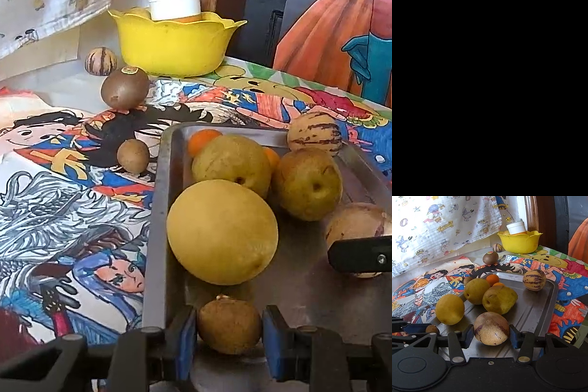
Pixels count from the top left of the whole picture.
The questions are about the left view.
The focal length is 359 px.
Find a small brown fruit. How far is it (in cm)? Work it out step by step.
Pixel: (133, 155)
Endpoints: (124, 168), (145, 143)
Size in pixels = √((145 − 124)² + (168 − 143)²) = 33 px
Real size ≈ 2.6 cm
Depth = focal length × real size ÷ size in pixels = 359 × 2.6 ÷ 33 = 28.3 cm
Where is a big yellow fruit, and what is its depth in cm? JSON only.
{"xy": [222, 232], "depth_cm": 17.2}
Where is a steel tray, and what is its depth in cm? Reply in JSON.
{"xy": [323, 289], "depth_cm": 20.7}
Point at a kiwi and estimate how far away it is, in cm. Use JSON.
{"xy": [125, 87], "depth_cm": 36.7}
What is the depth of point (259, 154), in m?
0.233
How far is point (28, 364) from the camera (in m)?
0.077
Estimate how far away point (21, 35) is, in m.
0.338
